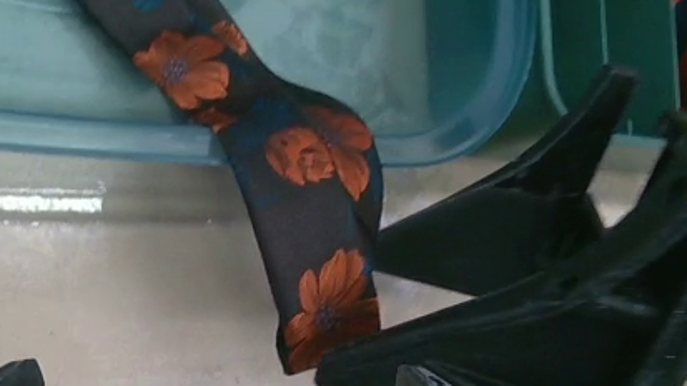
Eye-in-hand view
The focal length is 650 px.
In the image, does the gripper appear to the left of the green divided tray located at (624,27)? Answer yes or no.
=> yes
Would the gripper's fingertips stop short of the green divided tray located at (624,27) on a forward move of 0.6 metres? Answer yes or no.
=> no
